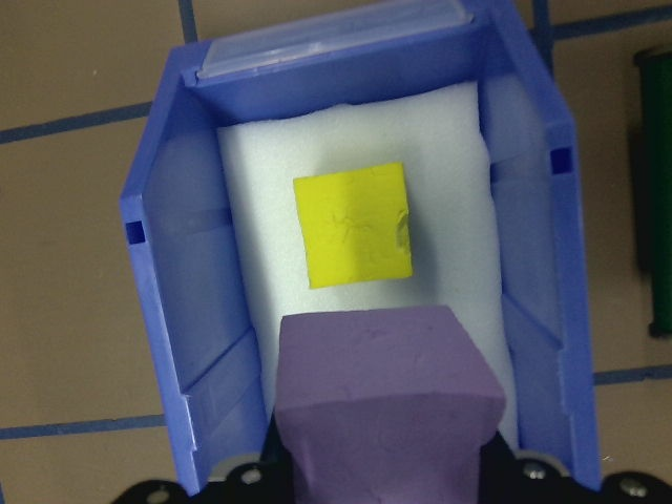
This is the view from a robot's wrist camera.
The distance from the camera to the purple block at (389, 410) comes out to 0.115 m.
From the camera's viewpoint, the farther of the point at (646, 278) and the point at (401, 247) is the point at (646, 278).
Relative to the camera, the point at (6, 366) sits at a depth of 0.401 m.
